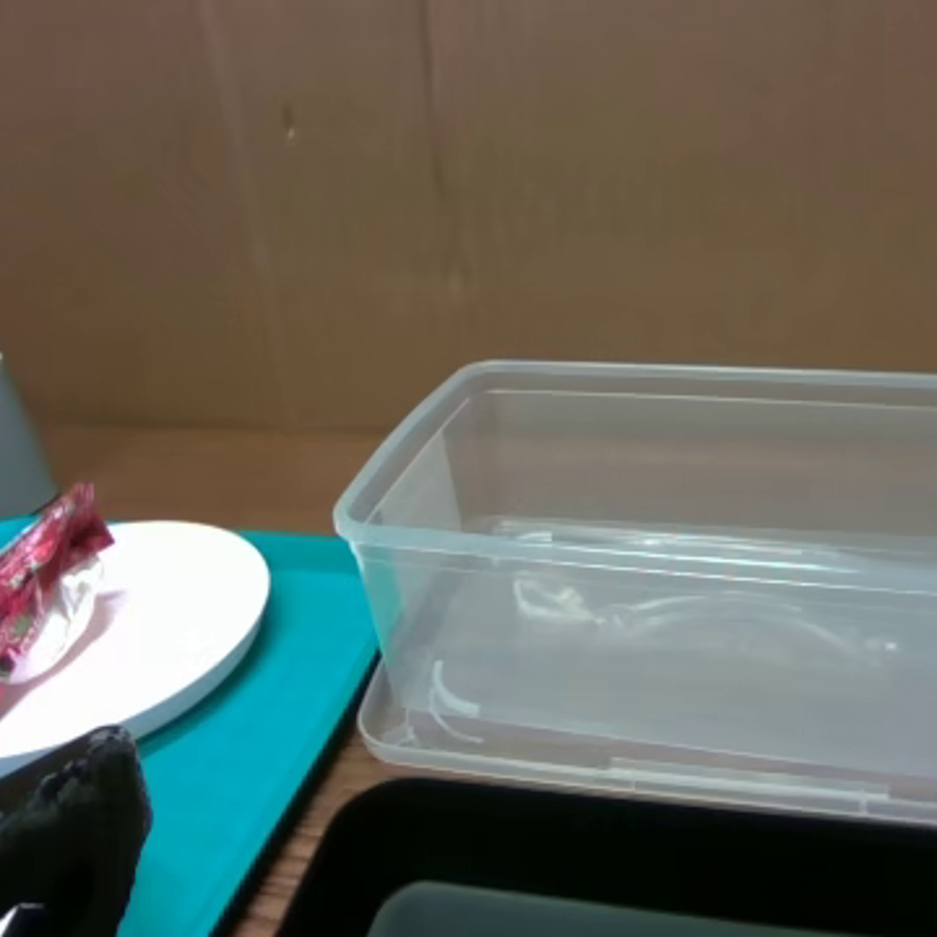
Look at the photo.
How far is it, along the gripper's heading, from the fingertips to the large white plate at column 183, row 584 (centimetres)?
Around 31.7 cm to go.
Is the tool tip left of the large white plate at column 183, row 584?
no
